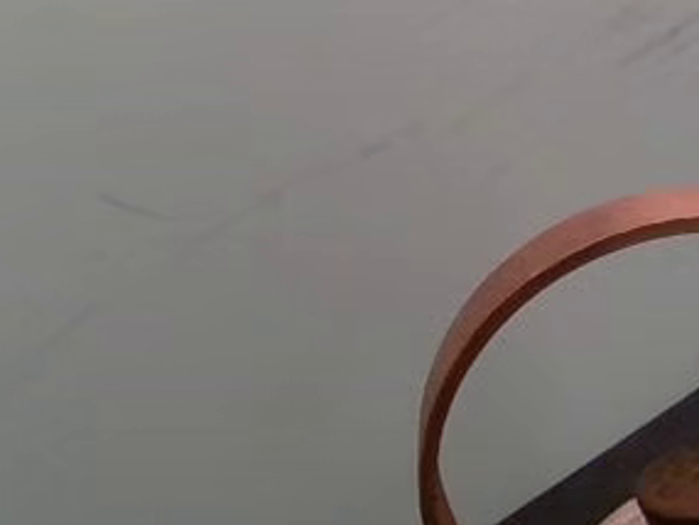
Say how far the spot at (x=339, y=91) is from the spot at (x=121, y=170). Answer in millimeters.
Roughly 94 millimeters in a straight line.
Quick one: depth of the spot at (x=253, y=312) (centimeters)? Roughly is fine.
Approximately 43 centimeters.
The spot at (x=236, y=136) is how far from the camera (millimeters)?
402 millimeters, roughly.
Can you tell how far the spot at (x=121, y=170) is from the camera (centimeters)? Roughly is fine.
40 centimeters or so.
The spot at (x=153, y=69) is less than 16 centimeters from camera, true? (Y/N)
N
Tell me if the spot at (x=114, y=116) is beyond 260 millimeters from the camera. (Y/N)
Y
